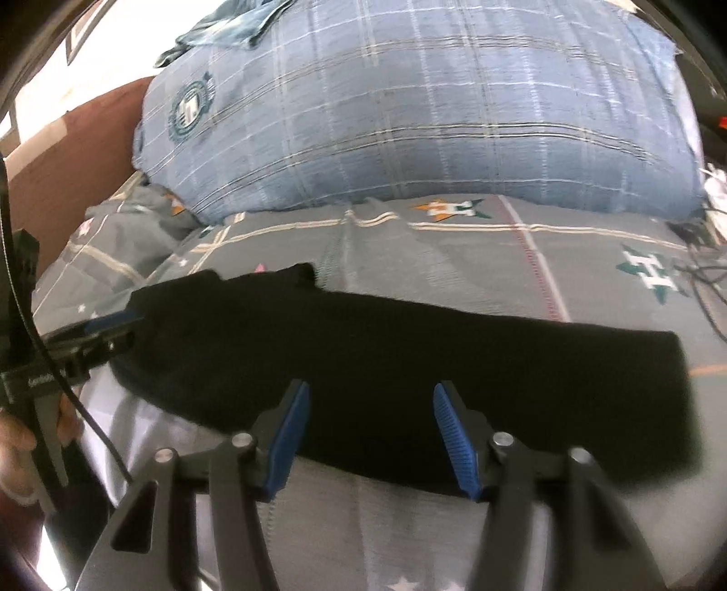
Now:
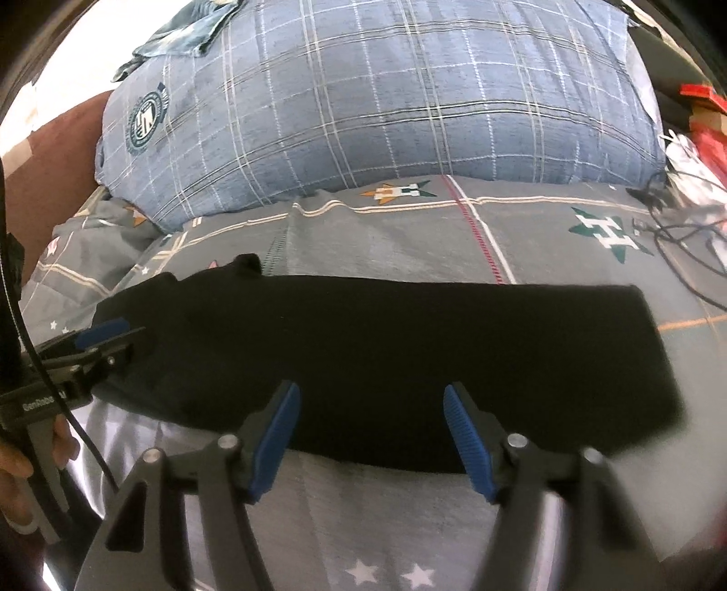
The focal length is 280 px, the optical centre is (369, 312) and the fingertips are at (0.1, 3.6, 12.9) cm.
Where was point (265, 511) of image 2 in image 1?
[313, 526]
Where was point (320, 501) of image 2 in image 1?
[373, 521]
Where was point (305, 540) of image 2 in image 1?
[350, 555]
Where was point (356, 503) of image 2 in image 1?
[408, 524]
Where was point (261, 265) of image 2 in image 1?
[314, 275]
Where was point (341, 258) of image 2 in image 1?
[400, 277]
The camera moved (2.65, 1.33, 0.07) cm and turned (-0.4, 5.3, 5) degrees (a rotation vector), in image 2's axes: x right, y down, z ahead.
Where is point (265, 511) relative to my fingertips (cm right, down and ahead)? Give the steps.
Match in image 1: (313, 526)
Lens distortion: too large to triangulate
Depth by eye ≈ 12.2 cm
Right of the camera ≈ -6.0 cm
Down from the camera ≈ 11.3 cm
From the fingertips = (right, down, depth) − fingertips = (-6.0, 11.3, 12.2) − (0.1, 3.6, 12.9) = (-6.1, 7.7, -0.7) cm
Between the fingers? no
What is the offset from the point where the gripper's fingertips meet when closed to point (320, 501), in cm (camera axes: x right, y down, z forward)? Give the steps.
Match in image 1: (373, 521)
Lens distortion: too large to triangulate
Depth by eye ≈ 12.4 cm
Right of the camera ≈ -2.7 cm
Down from the camera ≈ 10.1 cm
From the fingertips = (right, down, depth) − fingertips = (-2.7, 10.1, 12.4) − (0.1, 3.6, 12.9) = (-2.8, 6.5, -0.5) cm
Between the fingers? no
